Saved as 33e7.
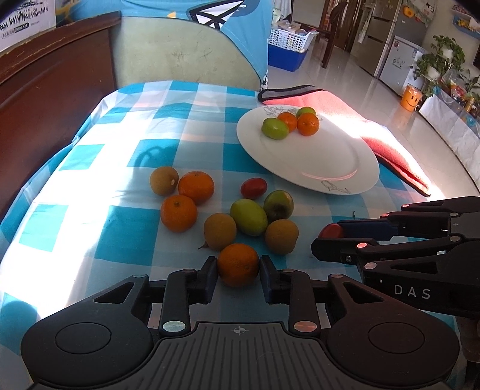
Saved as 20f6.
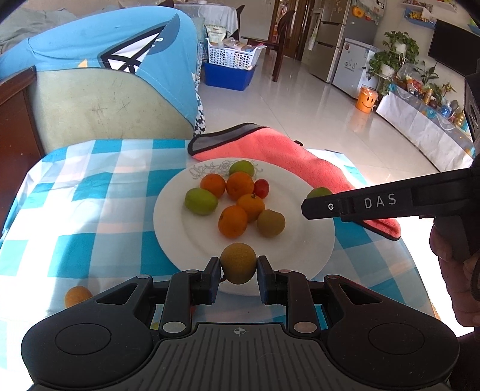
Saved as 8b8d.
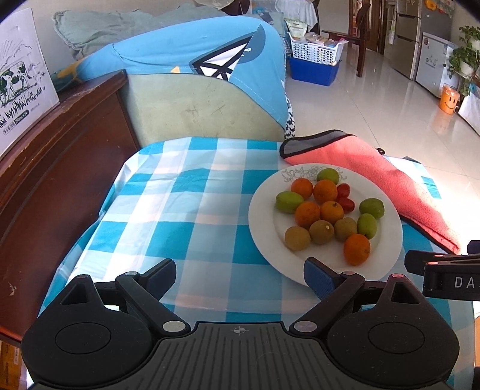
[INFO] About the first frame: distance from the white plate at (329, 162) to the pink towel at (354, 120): 14 cm
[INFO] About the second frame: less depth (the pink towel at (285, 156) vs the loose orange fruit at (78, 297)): The loose orange fruit
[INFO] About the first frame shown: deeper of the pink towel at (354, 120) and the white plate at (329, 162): The pink towel
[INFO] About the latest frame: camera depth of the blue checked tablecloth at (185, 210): 31 cm
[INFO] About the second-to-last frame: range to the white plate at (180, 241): 21 cm
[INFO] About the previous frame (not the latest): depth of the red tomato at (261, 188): 27 cm
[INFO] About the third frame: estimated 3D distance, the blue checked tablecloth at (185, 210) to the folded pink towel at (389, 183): 30 cm
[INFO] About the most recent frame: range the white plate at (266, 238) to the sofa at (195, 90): 29 cm
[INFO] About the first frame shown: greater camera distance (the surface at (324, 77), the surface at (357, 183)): The surface at (324, 77)
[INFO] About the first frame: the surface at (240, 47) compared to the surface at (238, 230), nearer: The surface at (238, 230)
